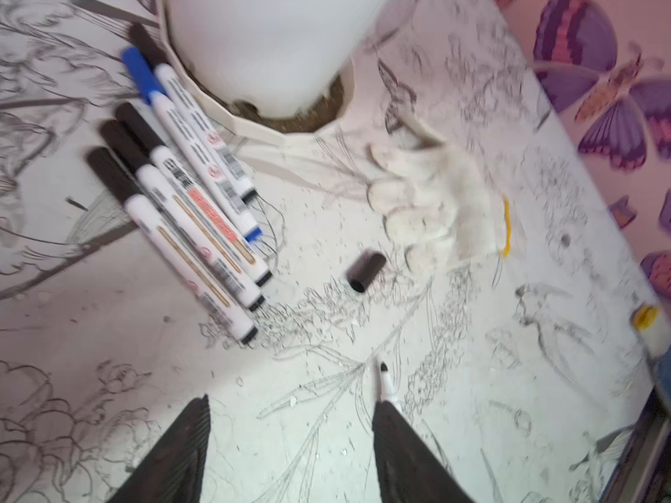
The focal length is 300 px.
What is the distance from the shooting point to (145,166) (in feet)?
0.529

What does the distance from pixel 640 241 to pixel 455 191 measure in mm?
456

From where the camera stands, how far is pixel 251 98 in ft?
0.672

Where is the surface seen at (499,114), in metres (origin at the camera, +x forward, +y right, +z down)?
(0.443, 0.218, -0.176)

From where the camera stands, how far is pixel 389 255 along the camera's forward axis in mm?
264

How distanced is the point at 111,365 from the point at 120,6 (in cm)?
22.9

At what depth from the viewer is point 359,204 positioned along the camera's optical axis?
0.857ft

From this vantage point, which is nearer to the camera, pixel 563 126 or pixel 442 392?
pixel 442 392

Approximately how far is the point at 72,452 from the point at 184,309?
78 millimetres

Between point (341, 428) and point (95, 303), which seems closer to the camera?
point (95, 303)

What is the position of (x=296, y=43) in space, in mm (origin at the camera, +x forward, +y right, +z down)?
(170, -23, -113)

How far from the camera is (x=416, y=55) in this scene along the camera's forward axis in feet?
1.237

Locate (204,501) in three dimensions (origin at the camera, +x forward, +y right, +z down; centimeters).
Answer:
(14.8, -6.8, 12.1)

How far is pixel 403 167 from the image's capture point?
29.4cm

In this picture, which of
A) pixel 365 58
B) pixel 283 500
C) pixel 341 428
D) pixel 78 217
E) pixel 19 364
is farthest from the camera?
pixel 365 58

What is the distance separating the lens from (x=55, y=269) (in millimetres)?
136

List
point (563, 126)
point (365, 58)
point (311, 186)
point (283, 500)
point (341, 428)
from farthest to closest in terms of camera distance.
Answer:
point (563, 126) > point (365, 58) > point (311, 186) > point (341, 428) > point (283, 500)

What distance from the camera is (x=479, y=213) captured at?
0.290m

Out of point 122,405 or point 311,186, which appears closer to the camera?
point 122,405

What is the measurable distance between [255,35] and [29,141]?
13.9 centimetres

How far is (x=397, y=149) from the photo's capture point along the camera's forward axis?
1.013 feet

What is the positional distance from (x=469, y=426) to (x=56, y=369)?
11.20 inches
